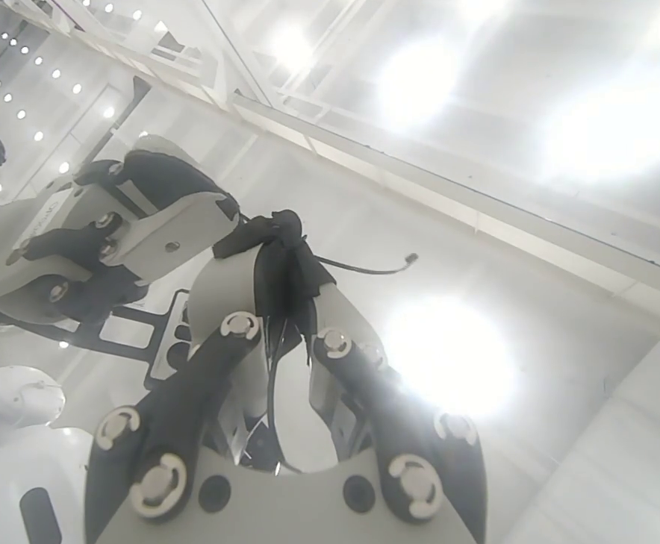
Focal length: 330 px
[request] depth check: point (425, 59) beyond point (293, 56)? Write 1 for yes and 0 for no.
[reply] 0
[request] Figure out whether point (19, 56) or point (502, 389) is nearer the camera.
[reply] point (502, 389)
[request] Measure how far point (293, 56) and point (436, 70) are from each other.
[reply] approximately 2.56 m
